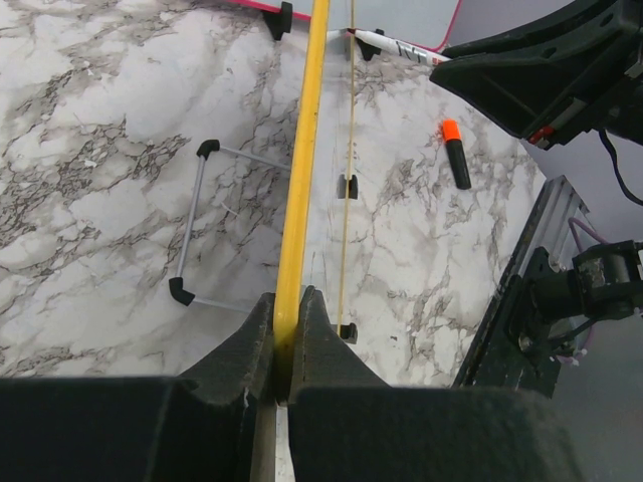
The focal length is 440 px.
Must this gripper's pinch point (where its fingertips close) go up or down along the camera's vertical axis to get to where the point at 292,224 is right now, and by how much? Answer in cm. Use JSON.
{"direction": "up", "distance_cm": 2.5}

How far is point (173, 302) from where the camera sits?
0.339 metres

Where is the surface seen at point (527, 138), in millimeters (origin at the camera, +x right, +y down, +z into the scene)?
(150, -75, 320)

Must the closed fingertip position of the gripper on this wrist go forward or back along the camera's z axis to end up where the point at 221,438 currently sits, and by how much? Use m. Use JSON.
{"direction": "back", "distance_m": 0.099}

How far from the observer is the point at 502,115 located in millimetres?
318

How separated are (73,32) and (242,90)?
158 mm

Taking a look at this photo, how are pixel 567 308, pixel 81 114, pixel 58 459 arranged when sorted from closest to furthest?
pixel 58 459 < pixel 81 114 < pixel 567 308

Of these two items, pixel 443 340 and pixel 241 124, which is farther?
pixel 443 340

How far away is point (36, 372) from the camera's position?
274 millimetres

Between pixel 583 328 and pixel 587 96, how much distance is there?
392mm

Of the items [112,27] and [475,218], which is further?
[475,218]

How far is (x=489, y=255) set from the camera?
2.011ft

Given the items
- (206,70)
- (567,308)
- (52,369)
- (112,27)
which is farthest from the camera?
(567,308)

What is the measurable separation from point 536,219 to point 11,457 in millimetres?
787

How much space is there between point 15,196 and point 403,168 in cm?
42.3

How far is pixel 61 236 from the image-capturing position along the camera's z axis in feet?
1.010

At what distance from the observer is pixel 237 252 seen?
1.269 feet

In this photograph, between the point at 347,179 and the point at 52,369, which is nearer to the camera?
the point at 52,369

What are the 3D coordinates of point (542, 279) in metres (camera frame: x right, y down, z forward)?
(0.311, 0.055, 0.618)

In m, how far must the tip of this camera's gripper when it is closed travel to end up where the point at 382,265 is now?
0.347

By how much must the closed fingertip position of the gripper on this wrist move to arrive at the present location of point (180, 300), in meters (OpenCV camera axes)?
(-0.101, 0.027, 0.192)

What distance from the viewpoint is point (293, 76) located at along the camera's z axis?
50.5 cm

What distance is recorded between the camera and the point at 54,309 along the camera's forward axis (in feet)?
0.954

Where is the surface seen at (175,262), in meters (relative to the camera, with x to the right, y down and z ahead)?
(-0.119, 0.018, 0.350)

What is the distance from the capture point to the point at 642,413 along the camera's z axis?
28.01 inches

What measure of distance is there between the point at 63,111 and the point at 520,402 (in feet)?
1.287

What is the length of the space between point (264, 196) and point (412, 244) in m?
0.200
